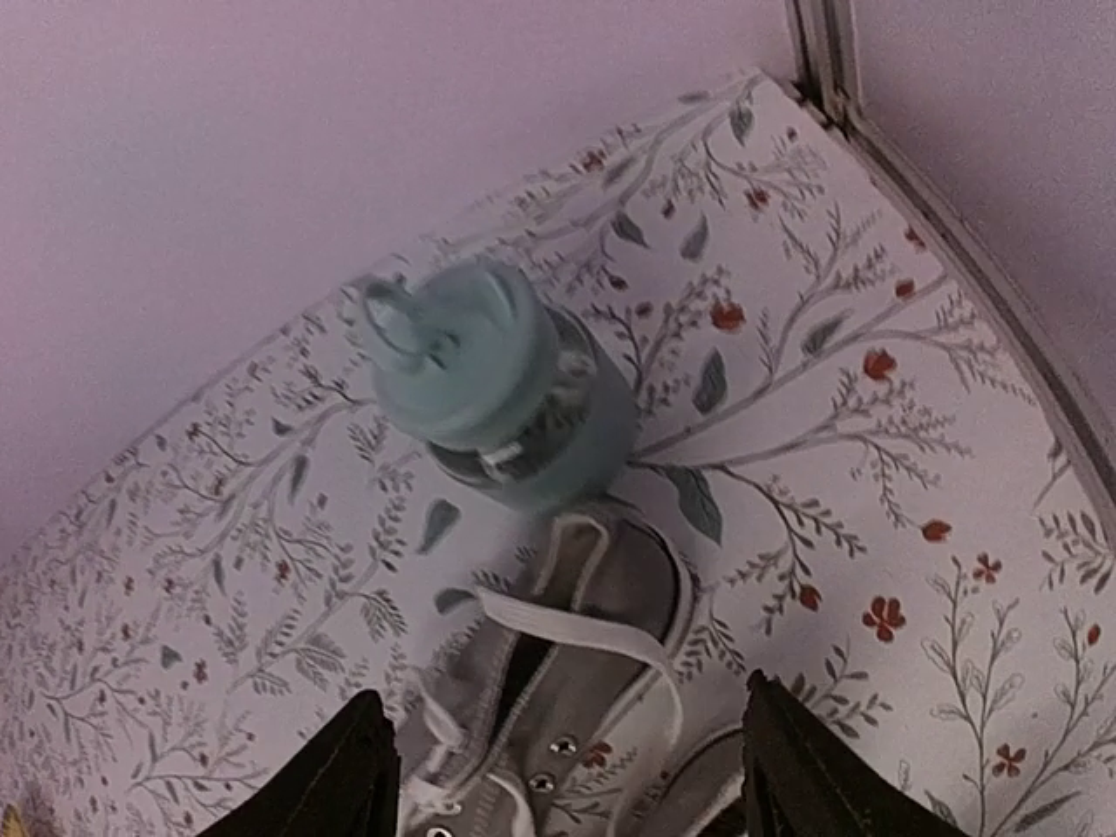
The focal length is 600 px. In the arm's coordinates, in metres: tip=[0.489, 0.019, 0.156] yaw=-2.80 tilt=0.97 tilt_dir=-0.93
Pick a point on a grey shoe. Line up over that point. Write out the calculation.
Grey shoe: pixel (571, 649)
Spot straight below the gripper: (712, 698)
Offset right in the image ≈ -0.034 m
Offset up in the image ≈ 0.020 m
Image right, in the arm's axes = (cos(yaw), sin(yaw)) = (cos(-2.80), sin(-2.80)) = (-0.942, -0.335)
Image up, in the arm's axes = (-sin(yaw), cos(yaw)) = (0.335, -0.942)
Move = offset right × image right + offset up × image up = -0.034 × (-0.942, -0.335) + 0.020 × (0.335, -0.942) = (0.039, -0.007) m
Target = tip + move = (0.489, 0.019) + (0.039, -0.007) = (0.528, 0.012) m
Length of the move = √(0.039² + (-0.007)²) = 0.040 m
Lined up before moving (within 0.02 m)? 0.040 ≥ 0.02, so no
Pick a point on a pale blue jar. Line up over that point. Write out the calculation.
Pale blue jar: pixel (517, 401)
Spot straight below the gripper: (712, 698)
Offset right in the image ≈ -0.037 m
Offset up in the image ≈ 0.095 m
Image right, in the arm's axes = (cos(yaw), sin(yaw)) = (cos(-2.80), sin(-2.80)) = (-0.942, -0.335)
Image up, in the arm's axes = (-sin(yaw), cos(yaw)) = (0.335, -0.942)
Move = offset right × image right + offset up × image up = -0.037 × (-0.942, -0.335) + 0.095 × (0.335, -0.942) = (0.067, -0.077) m
Target = tip + move = (0.489, 0.019) + (0.067, -0.077) = (0.556, -0.058) m
Length of the move = √(0.067² + (-0.077)²) = 0.102 m
Lined up before moving (within 0.02 m)? 0.102 ≥ 0.02, so no
